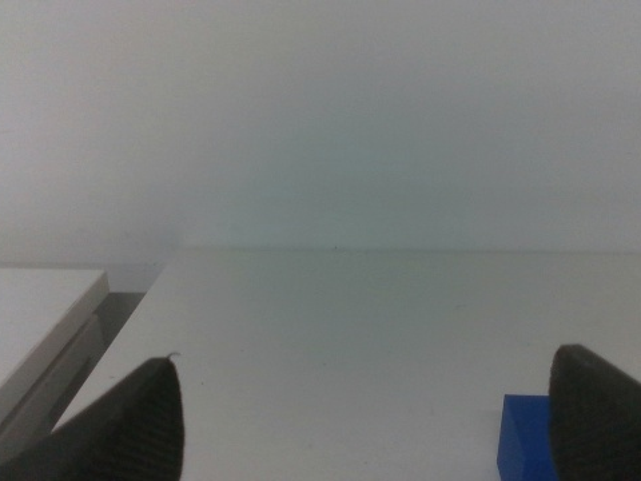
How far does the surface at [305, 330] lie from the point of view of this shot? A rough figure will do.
20 in
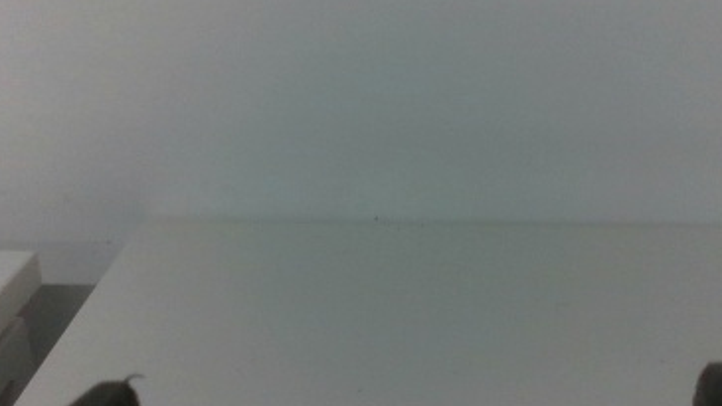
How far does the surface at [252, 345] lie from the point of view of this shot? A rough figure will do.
20 in
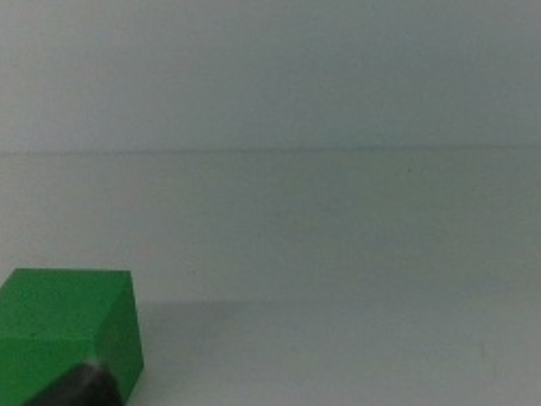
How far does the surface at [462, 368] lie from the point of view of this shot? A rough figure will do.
17 in
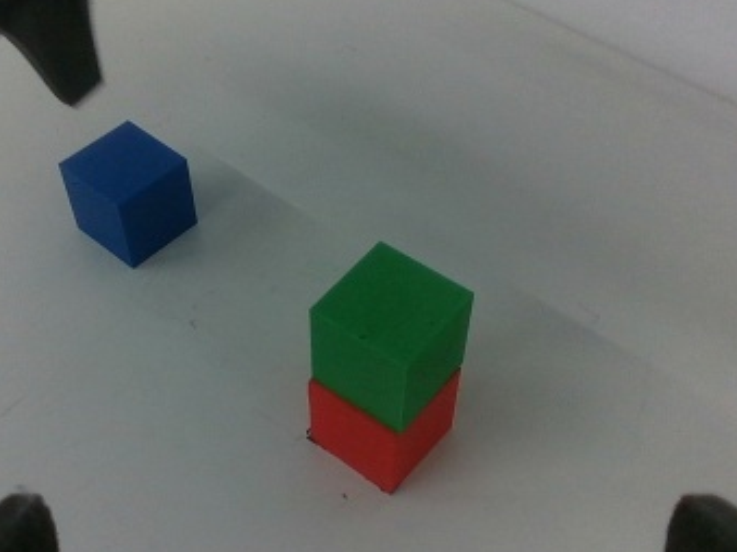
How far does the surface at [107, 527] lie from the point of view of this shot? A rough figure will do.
18 in
